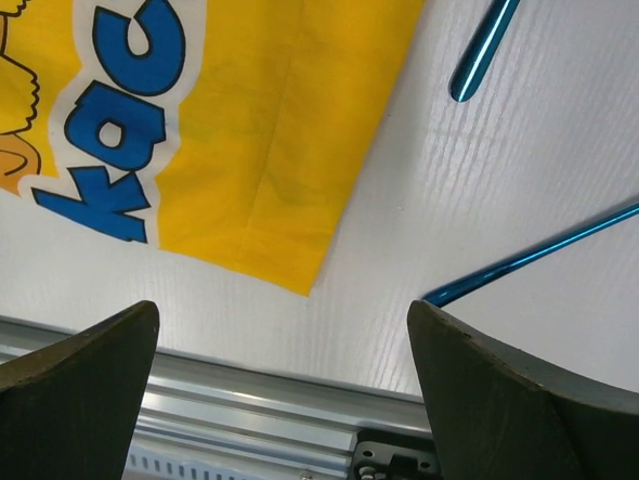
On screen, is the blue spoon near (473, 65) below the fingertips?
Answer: No.
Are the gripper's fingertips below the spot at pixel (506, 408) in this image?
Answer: No.
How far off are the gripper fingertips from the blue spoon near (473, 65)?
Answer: From the fingertips, the distance to the blue spoon near (473, 65) comes to 123 mm.
